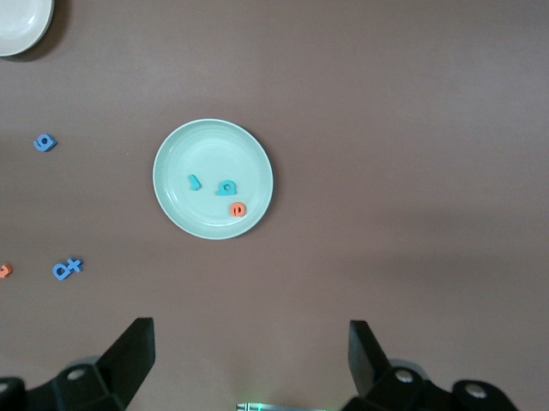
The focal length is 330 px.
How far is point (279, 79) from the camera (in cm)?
51.9
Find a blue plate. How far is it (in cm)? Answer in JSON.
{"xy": [212, 167], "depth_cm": 55.5}
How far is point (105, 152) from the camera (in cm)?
56.9
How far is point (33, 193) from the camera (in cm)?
59.7
